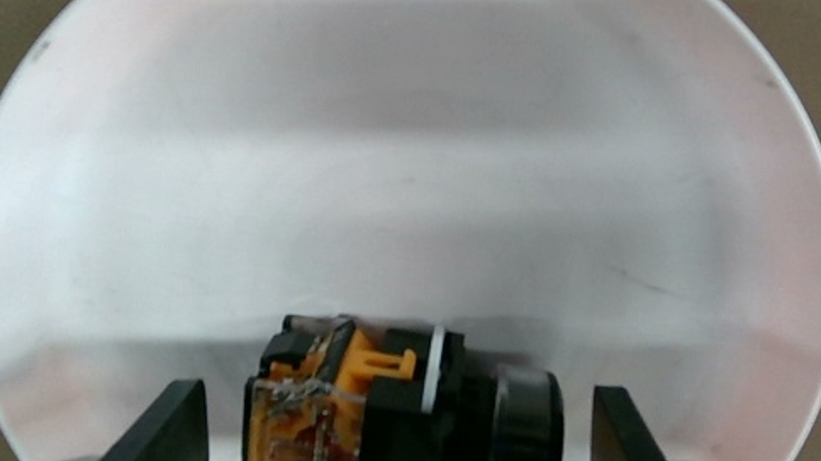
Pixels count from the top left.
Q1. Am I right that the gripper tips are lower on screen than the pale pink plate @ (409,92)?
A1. yes

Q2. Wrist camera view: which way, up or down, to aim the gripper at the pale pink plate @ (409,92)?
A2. up

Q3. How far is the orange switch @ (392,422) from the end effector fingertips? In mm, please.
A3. 30 mm

